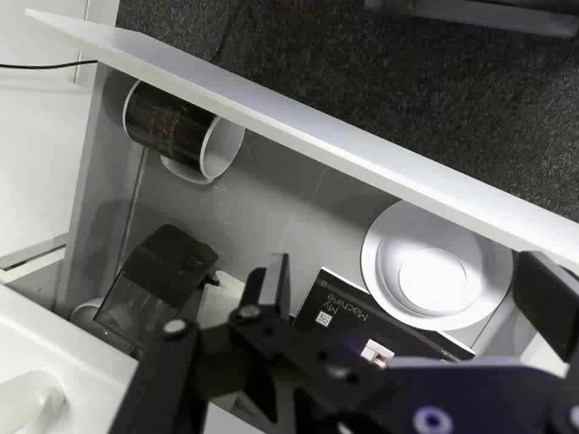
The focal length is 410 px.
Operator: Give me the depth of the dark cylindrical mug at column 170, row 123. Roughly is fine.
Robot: 44 cm
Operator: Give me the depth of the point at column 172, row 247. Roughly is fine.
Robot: 53 cm
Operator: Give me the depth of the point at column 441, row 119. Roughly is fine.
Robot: 107 cm
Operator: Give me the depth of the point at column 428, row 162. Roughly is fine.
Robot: 44 cm
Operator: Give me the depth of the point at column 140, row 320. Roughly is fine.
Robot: 55 cm
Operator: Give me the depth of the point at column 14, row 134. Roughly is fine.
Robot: 78 cm
